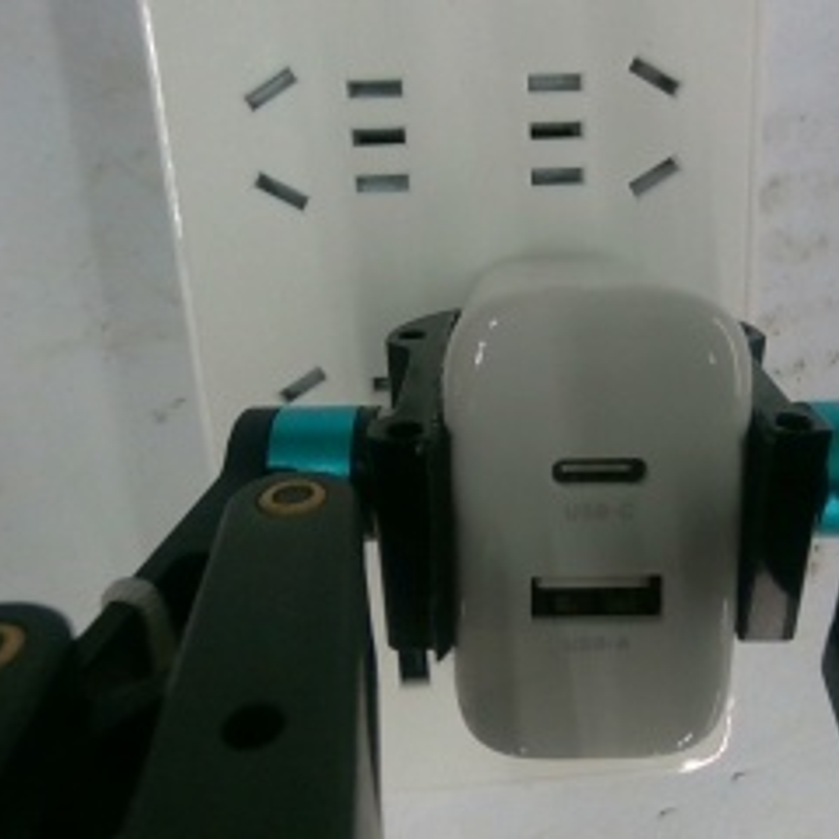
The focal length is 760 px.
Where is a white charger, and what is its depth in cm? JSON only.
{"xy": [596, 358], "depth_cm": 8.3}
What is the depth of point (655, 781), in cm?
17.6
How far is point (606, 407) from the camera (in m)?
0.08
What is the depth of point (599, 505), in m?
0.09
